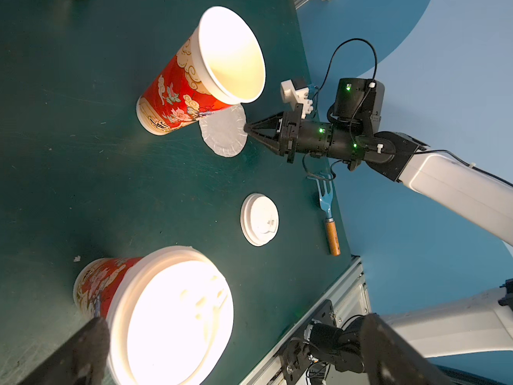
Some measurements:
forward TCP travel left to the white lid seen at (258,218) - 31.9 centimetres
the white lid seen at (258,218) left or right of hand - Right
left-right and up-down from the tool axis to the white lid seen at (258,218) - 4.3 centimetres right, 19.6 centimetres down
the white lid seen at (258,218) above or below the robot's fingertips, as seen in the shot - Above
